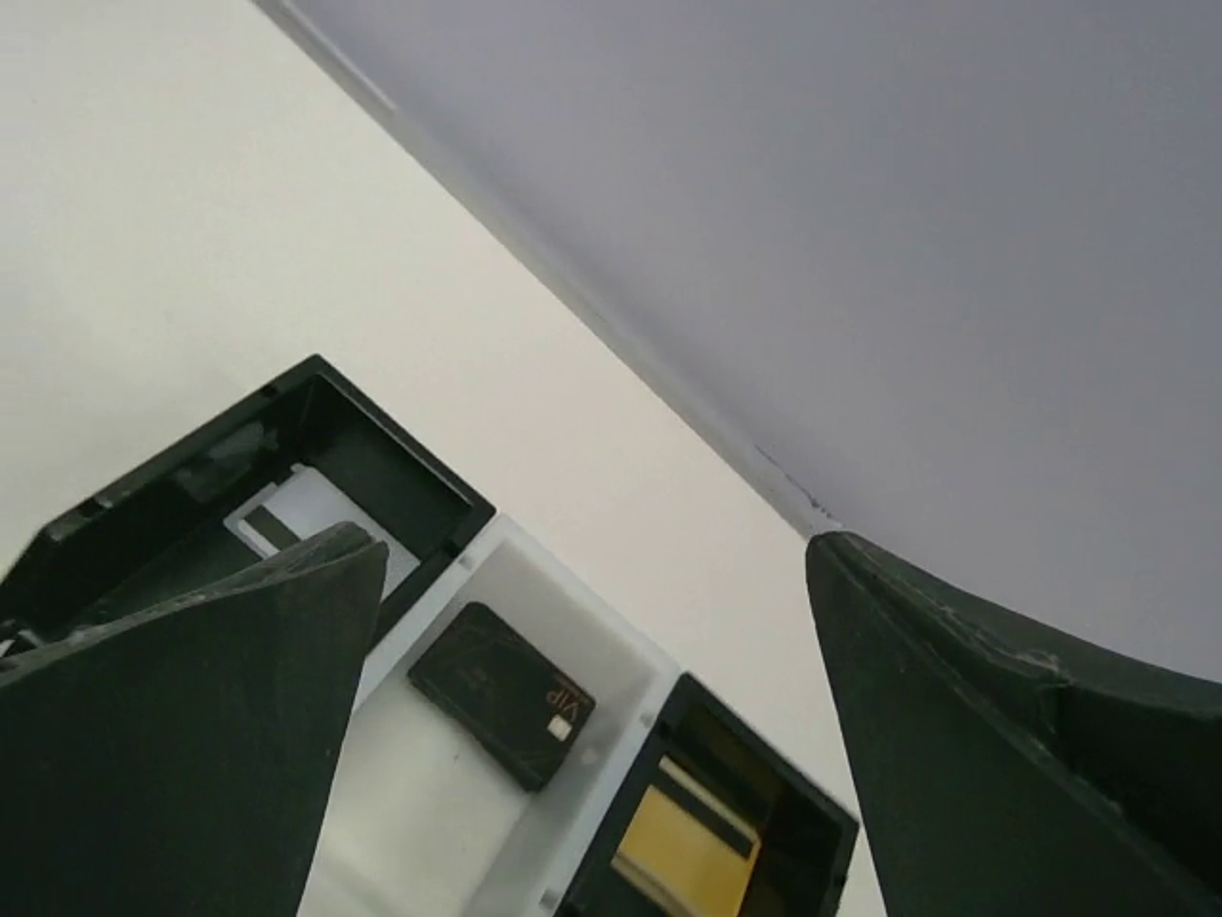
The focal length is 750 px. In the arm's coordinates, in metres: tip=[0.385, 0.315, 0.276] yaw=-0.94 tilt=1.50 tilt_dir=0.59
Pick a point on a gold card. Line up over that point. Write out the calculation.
Gold card: at (669, 851)
Spot straight below the gripper: (326, 790)
Error right in the picture: about 0.171 m
Error up in the picture: about -0.016 m
Picture right, in the arm's axes = (cos(yaw), sin(yaw)) = (cos(-0.94), sin(-0.94)) = (0.590, -0.808)
Picture up, in the arm's axes = (-sin(yaw), cos(yaw)) = (0.808, 0.590)
Move = error right * picture right + error up * picture up = 0.171 * (0.590, -0.808) + (-0.016) * (0.808, 0.590) = (0.088, -0.148) m
Target = tip + move = (0.385, 0.315) + (0.088, -0.148) = (0.473, 0.167) m
Distance to move = sqrt(0.088^2 + (-0.148)^2) = 0.172 m
Already lined up (within 0.02 m)? 0.172 >= 0.02, so no
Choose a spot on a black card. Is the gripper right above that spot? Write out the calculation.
Black card: at (501, 692)
Spot straight below the gripper: (326, 790)
Error right in the picture: about 0.075 m
Error up in the picture: about 0.052 m
Picture right, in the arm's axes = (cos(yaw), sin(yaw)) = (cos(-0.94), sin(-0.94)) = (0.590, -0.808)
Picture up, in the arm's axes = (-sin(yaw), cos(yaw)) = (0.808, 0.590)
Move = error right * picture right + error up * picture up = 0.075 * (0.590, -0.808) + 0.052 * (0.808, 0.590) = (0.086, -0.030) m
Target = tip + move = (0.385, 0.315) + (0.086, -0.030) = (0.471, 0.285) m
Distance to move = sqrt(0.086^2 + (-0.030)^2) = 0.091 m
Lined up (within 0.02 m)? 0.091 >= 0.02, so no
